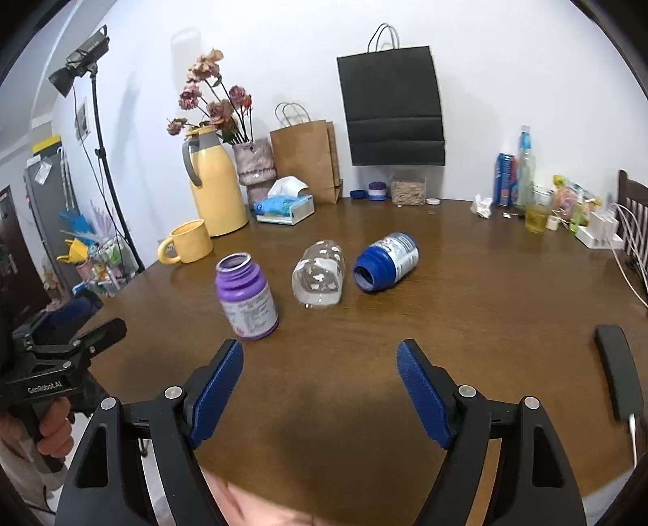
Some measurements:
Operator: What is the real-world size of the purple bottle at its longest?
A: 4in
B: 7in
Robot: A
